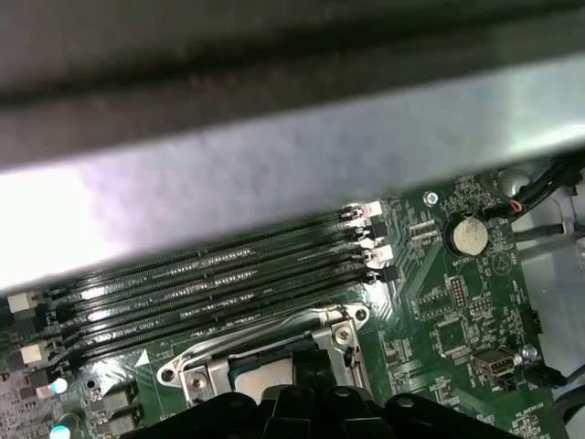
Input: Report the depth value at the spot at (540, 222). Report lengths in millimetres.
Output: 218 millimetres or so.
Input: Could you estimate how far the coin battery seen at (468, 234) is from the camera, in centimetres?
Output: Looks like 18.5 centimetres.
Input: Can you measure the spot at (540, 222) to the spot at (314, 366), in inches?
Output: About 6.8 inches, straight-line.
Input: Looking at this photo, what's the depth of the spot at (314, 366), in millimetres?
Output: That's 137 millimetres.
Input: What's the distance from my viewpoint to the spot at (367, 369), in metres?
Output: Maybe 0.179 metres.
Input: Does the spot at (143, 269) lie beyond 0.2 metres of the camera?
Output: no
